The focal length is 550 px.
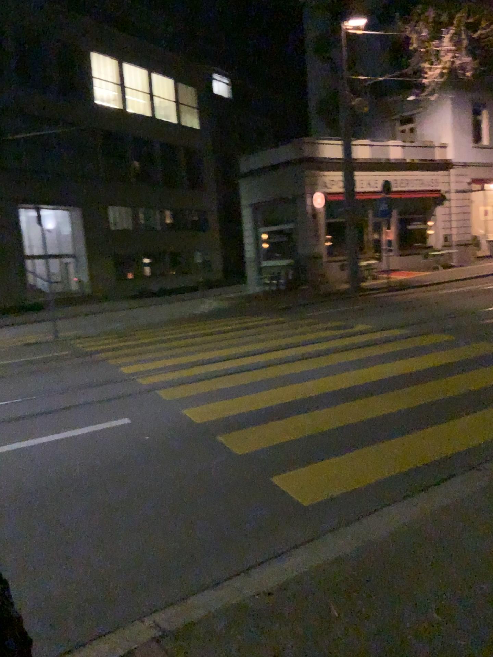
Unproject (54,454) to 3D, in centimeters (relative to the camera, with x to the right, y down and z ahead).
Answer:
(-171, 119, 490)

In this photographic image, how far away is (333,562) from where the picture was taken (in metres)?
2.98

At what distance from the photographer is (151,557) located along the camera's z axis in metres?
3.27

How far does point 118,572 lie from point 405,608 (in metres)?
1.59

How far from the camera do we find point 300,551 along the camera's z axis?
317cm

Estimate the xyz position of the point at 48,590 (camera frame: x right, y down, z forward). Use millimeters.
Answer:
(-1072, 1467, 2996)

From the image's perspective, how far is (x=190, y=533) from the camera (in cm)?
350

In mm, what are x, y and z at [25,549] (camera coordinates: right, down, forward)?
(-1364, 1416, 3412)

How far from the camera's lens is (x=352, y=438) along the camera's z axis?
484 cm

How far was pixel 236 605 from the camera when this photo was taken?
8.64 ft

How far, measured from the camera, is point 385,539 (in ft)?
10.5

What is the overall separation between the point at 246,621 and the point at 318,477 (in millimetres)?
1747

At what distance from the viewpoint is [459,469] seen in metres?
4.14

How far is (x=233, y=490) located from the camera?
160 inches
